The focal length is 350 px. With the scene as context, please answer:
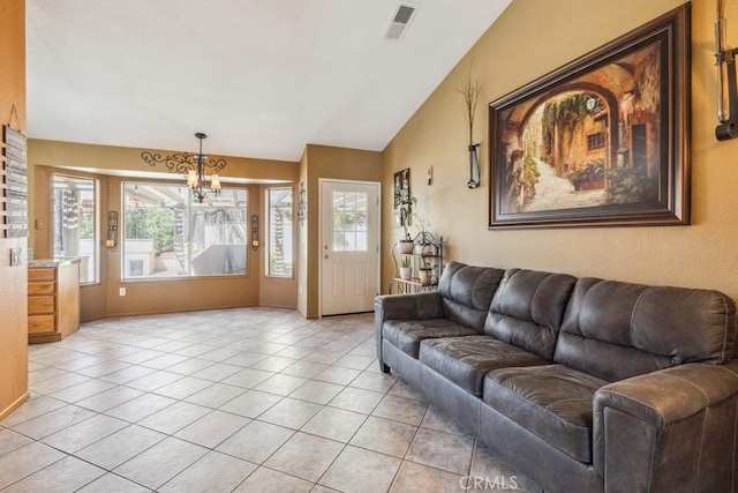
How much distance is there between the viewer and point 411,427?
221 cm

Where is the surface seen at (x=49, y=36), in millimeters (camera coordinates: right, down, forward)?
(-2709, -1777, 2963)

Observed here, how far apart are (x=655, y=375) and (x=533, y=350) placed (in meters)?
0.90

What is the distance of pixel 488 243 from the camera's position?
130 inches

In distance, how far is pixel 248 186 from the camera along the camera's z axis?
6.03 meters

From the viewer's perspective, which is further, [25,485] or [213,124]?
[213,124]

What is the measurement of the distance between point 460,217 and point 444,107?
1.30 m

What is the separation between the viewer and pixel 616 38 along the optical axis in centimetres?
218

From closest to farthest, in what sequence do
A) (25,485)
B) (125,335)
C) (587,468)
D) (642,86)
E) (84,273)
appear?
(587,468)
(25,485)
(642,86)
(125,335)
(84,273)

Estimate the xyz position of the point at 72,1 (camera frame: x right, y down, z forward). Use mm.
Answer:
(-2280, -1877, 2688)

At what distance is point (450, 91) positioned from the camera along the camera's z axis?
3879mm

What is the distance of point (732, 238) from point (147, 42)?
4.36 metres

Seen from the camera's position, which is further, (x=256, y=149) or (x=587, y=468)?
(x=256, y=149)

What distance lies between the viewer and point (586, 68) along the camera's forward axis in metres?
2.36

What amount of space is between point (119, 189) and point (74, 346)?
8.38ft

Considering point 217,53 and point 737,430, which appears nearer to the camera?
point 737,430

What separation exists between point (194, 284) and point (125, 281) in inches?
37.8

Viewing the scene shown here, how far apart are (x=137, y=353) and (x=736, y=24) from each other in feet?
16.6

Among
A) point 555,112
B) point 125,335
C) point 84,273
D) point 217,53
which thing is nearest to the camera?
point 555,112

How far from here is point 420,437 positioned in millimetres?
2102

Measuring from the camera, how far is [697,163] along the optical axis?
5.95 ft

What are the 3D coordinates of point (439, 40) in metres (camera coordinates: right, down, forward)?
(0.70, -2.01, 3.44)

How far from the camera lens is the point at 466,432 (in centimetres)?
214
